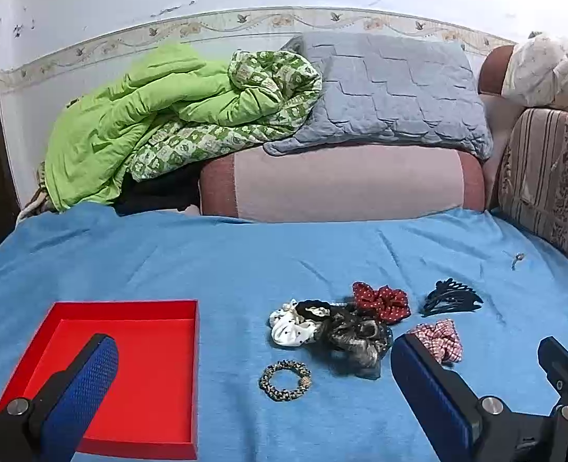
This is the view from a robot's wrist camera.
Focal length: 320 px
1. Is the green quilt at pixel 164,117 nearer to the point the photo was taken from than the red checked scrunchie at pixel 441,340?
no
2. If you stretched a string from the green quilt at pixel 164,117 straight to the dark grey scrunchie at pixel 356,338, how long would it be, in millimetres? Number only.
757
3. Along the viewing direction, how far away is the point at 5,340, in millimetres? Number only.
342
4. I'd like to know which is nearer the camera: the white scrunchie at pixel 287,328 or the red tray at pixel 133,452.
red tray
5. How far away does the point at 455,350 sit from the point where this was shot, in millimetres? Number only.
344
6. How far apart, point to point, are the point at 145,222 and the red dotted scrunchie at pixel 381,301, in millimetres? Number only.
576
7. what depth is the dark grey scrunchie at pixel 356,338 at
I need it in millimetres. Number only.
335
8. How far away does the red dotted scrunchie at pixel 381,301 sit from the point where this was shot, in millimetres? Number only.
425
